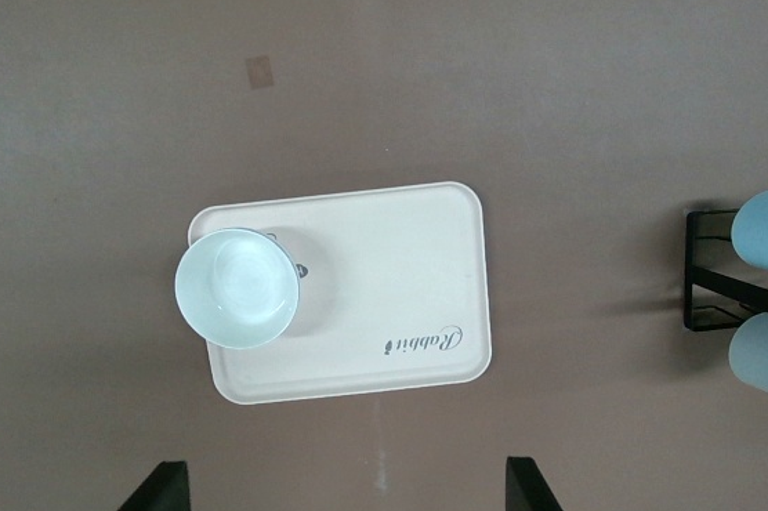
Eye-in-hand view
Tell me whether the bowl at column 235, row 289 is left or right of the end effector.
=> left
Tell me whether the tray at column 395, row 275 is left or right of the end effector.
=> right
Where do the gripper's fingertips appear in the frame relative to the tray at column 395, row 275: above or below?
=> below
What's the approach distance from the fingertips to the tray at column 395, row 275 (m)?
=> about 0.413 m
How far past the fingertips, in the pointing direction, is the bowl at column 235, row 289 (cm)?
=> about 39.2 cm
